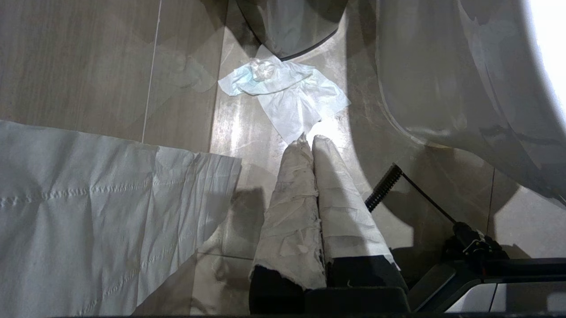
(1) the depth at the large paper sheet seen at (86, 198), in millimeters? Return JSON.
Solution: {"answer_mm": 132}
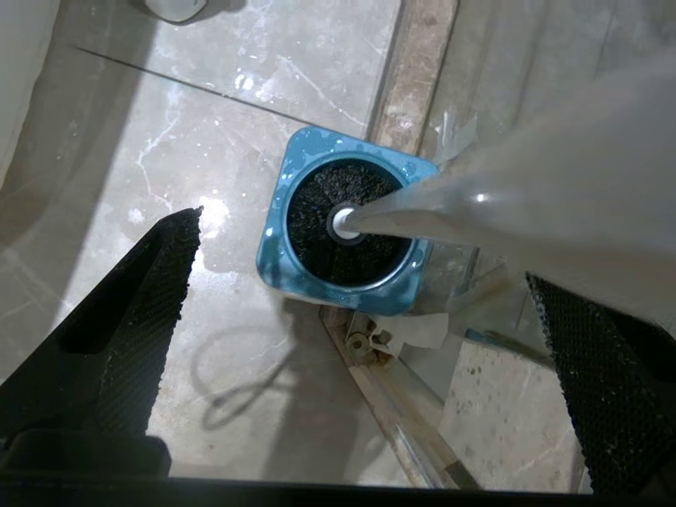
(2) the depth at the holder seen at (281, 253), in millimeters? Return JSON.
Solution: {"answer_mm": 281}
